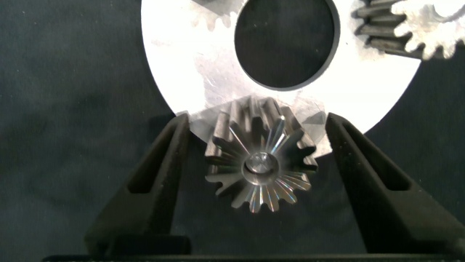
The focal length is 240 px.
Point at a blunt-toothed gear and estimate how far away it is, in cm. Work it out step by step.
Pixel: (260, 148)
Opposite edges: (206, 156), (312, 153)
Apparent size = sqrt((312 - 206)**2 + (156 - 153)**2) = 106 px
Physical size ~ 4.5 cm
Distance = focal length * physical size / apparent size = 240 * 4.5 / 106 = 10.2 cm
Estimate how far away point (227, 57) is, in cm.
11.5
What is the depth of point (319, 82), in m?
0.12
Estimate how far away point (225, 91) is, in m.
0.12
